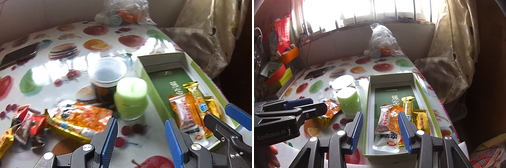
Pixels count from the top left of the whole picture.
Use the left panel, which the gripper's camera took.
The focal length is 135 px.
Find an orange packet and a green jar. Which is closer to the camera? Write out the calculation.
Orange packet: at (89, 115), depth ≈ 22.5 cm
Green jar: at (130, 98), depth ≈ 19.6 cm
Depths: 19.6 < 22.5
Answer: green jar
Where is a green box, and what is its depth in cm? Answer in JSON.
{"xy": [163, 59], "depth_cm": 34.2}
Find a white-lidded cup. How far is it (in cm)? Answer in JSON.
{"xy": [108, 72], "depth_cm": 22.9}
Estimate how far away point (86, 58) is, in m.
0.335
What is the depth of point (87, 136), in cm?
18.4
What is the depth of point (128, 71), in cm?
32.4
